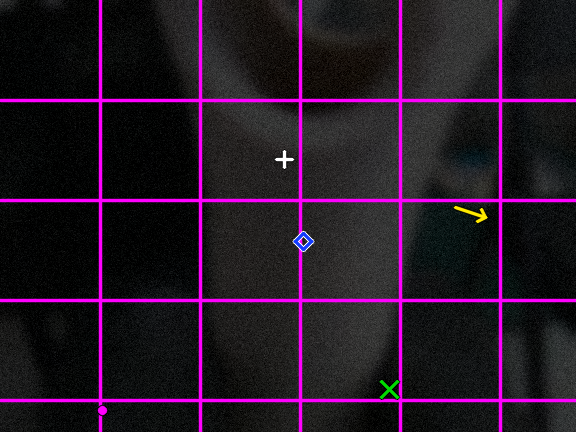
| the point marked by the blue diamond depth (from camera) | 0.067 m. |
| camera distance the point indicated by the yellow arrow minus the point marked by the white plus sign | 0.772 m. |
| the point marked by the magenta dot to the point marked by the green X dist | 0.032 m. |
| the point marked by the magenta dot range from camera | 0.069 m. |
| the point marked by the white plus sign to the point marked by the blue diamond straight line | 0.009 m. |
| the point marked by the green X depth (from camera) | 0.079 m. |
